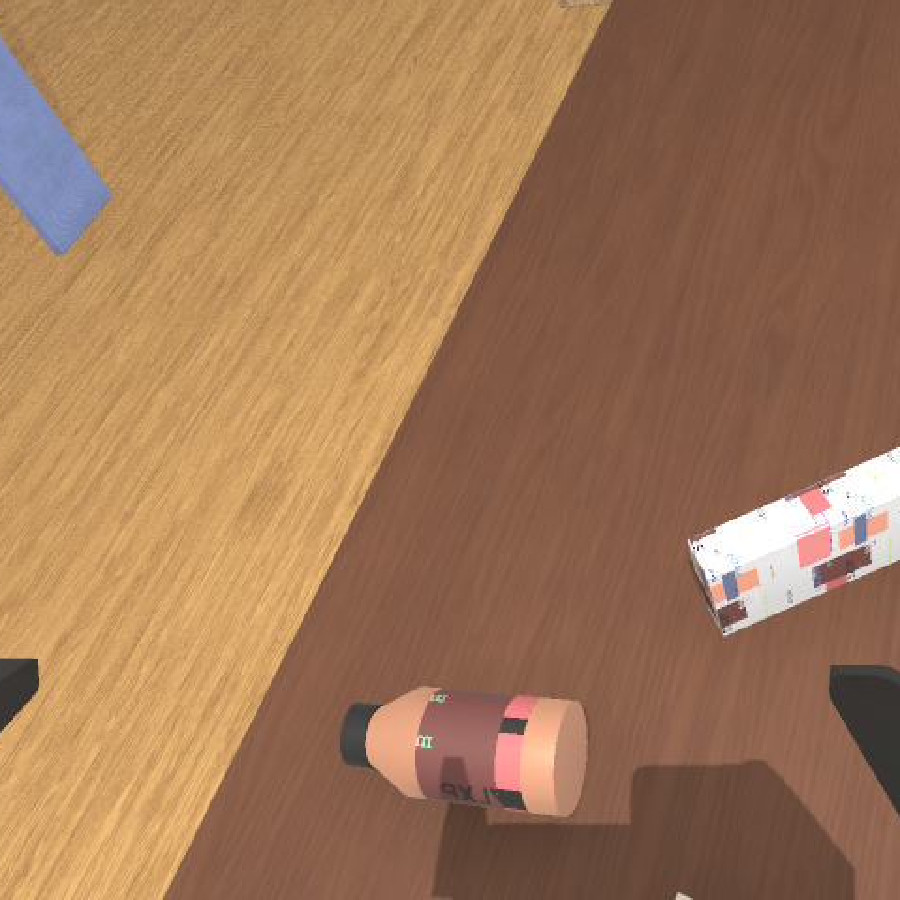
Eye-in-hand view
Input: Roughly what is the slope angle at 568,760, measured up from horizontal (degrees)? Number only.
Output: 90
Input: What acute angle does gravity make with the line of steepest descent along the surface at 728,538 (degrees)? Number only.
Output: 90
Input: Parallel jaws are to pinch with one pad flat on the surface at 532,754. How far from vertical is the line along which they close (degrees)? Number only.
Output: 20
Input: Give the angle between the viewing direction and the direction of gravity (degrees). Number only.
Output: 43
